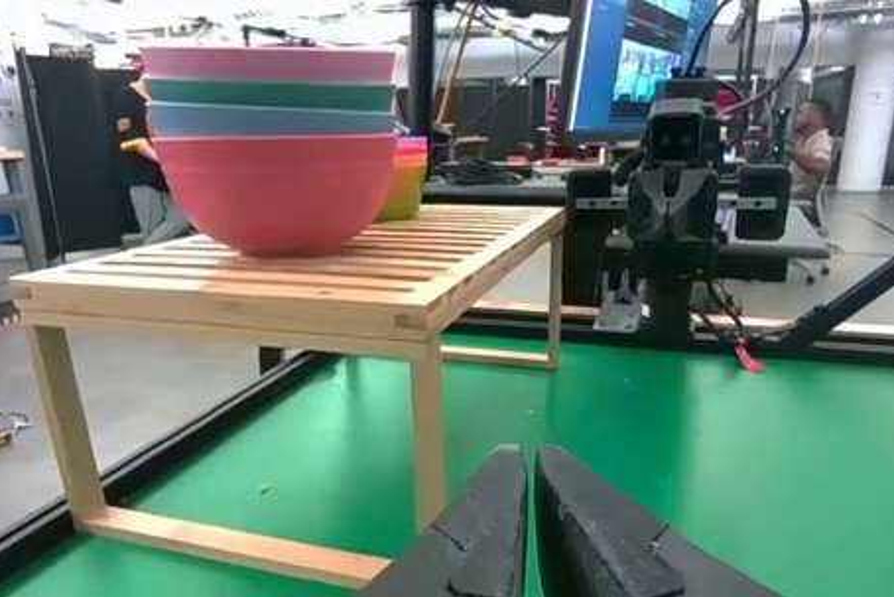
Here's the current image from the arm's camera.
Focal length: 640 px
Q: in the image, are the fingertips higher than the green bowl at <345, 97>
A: no
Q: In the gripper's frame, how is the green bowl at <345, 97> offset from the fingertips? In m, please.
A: left: 0.080 m; up: 0.072 m; forward: 0.276 m
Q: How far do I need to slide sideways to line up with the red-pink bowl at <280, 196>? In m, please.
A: left: 0.117 m
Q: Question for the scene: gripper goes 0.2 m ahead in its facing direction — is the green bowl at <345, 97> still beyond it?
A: yes
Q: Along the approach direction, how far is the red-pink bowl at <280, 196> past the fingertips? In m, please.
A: 0.264 m
